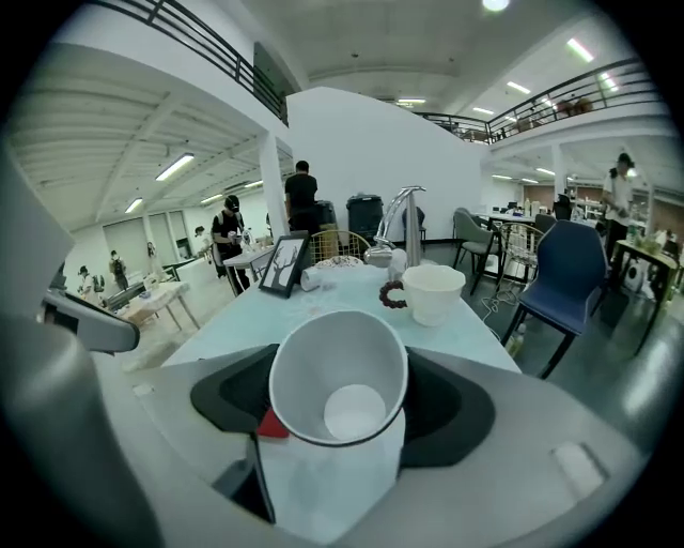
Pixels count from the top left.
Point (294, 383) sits 0.09 m from the camera.
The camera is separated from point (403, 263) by 0.40 m.
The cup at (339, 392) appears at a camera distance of 0.11 m.
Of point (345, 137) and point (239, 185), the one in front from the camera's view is point (345, 137).
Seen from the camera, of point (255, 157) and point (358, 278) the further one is point (255, 157).
